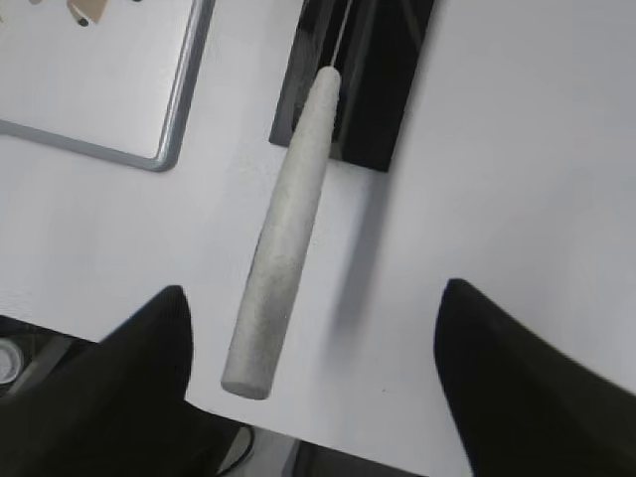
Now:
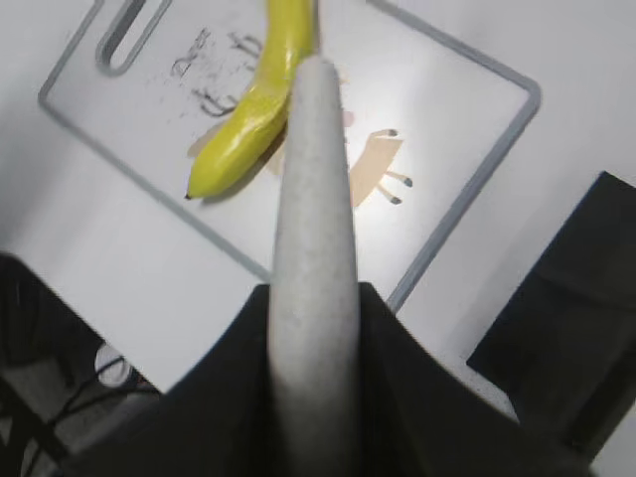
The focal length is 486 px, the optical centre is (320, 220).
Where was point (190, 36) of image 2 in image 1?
out of view
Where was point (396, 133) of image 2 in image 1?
out of view
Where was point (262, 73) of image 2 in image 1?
out of view
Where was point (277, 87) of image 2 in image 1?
out of view
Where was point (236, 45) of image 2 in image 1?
out of view
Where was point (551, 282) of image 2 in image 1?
[320, 24]
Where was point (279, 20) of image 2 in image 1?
out of view
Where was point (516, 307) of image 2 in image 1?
[297, 64]
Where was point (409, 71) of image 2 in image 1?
out of view
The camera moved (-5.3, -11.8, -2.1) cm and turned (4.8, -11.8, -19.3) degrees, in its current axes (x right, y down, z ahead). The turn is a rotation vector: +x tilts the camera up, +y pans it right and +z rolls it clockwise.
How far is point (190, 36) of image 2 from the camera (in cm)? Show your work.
Match in image 1: out of view, so can't triangulate
Estimated depth ≈ 40.7 cm
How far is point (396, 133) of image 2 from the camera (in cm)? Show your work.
Match in image 1: out of view, so can't triangulate
Estimated depth ≈ 35.4 cm
